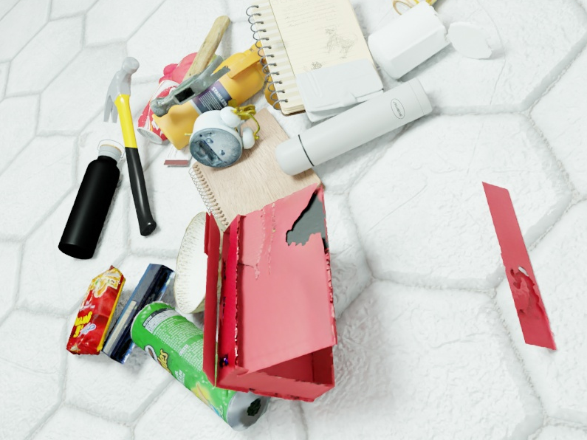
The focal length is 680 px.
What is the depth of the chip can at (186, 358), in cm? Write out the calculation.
Opposite edges: (139, 311), (260, 416)
Physical size parallel to the image plane ≈ 20.8 cm
Size in the image = sqrt((260 - 139)^2 + (416 - 311)^2) = 160 px
Depth = focal length * physical size / size in the image = 680 * 20.8 / 160 = 88.4 cm
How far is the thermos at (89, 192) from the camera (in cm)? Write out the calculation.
Opposite edges: (115, 142), (73, 258)
Physical size parallel to the image plane ≈ 22.0 cm
Size in the image = sqrt((115 - 73)^2 + (258 - 142)^2) = 123 px
Depth = focal length * physical size / size in the image = 680 * 22.0 / 123 = 121.6 cm
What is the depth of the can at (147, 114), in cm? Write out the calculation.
Opposite edges: (164, 79), (153, 143)
Physical size parallel to the image plane ≈ 11.8 cm
Size in the image = sqrt((164 - 153)^2 + (143 - 79)^2) = 65 px
Depth = focal length * physical size / size in the image = 680 * 11.8 / 65 = 123.4 cm
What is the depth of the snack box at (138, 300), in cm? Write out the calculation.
Opposite edges: (169, 267), (113, 359)
Physical size parallel to the image plane ≈ 15.9 cm
Size in the image = sqrt((169 - 113)^2 + (359 - 267)^2) = 108 px
Depth = focal length * physical size / size in the image = 680 * 15.9 / 108 = 100.1 cm
